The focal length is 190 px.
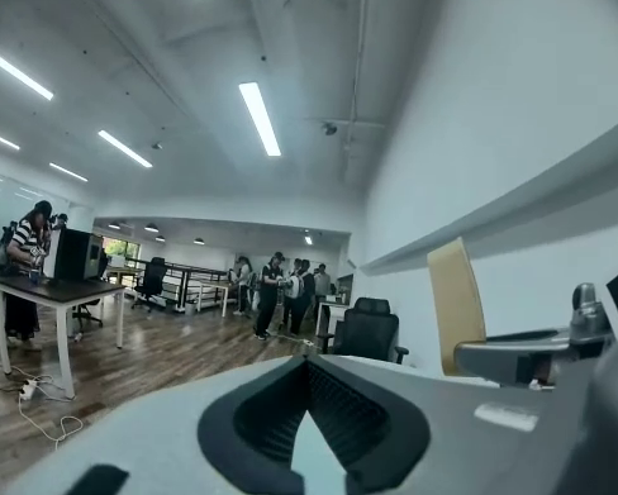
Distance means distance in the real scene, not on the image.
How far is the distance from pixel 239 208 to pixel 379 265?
282.6cm

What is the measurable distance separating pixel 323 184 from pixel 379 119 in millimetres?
1774

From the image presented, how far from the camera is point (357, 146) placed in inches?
102.24

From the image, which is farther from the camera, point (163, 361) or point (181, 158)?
point (181, 158)

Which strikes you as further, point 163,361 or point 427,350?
point 163,361

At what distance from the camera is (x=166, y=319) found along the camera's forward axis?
8.909 feet

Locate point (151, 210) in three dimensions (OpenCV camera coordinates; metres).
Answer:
(-3.843, -0.990, 3.858)

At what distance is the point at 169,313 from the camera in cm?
305.1

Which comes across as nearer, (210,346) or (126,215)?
(210,346)

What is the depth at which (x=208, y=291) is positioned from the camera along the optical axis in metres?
4.302

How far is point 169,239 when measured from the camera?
494.3 cm

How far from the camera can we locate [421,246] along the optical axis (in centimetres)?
134.6

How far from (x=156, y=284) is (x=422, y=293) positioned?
14.591ft

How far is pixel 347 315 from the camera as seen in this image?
69.48 inches

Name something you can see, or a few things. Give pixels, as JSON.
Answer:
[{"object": "container", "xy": [455, 304]}]

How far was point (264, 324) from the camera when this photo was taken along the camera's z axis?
304.0 centimetres

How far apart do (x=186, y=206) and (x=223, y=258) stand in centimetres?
170.1

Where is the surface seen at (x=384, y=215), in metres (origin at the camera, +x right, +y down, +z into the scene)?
(0.860, -0.370, 2.127)
